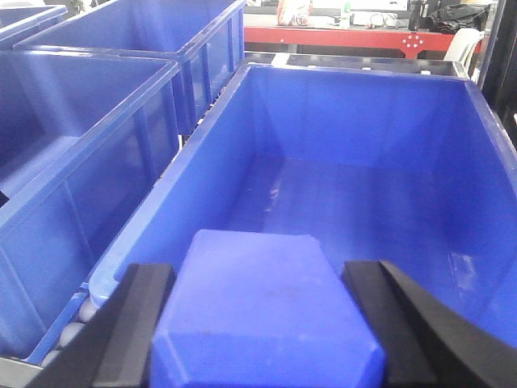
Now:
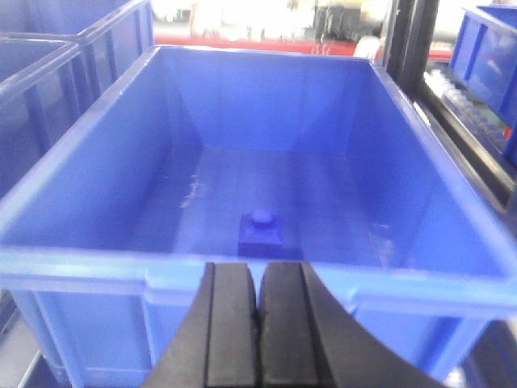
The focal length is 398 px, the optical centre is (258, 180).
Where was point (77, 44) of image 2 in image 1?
[177, 63]
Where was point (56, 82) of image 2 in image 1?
[158, 100]
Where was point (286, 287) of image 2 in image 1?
on the gripper
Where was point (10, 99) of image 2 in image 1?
[122, 121]
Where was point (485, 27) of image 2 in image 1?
out of view
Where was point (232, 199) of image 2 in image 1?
[310, 216]
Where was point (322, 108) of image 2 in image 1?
[409, 127]
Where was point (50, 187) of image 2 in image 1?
[157, 220]
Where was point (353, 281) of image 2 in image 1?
hidden
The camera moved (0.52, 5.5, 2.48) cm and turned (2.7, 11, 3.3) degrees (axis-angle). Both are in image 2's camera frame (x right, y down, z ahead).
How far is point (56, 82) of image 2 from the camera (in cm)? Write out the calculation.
Match in image 1: (158, 100)
Lens distortion: small
Corrected for the turn = (158, 100) rotated by (-2.7, -11, -3.3) degrees = (68, 123)
Parallax in y = 123 − 82 = 41 px
Pixels from centre = 123 − 180 = -57 px
Depth = (focal length × move down − pixels from centre × move ahead) ÷ parallax = (398 × 5.5 − (-57) × 2.48) ÷ 41 = (2189 − (-141.36)) ÷ 41 = 2330.36 ÷ 41 = 56.8 cm
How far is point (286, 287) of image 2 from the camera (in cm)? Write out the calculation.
Match in image 1: it moves with the camera, so can't triangulate
Estimated depth ≈ 9.7 cm
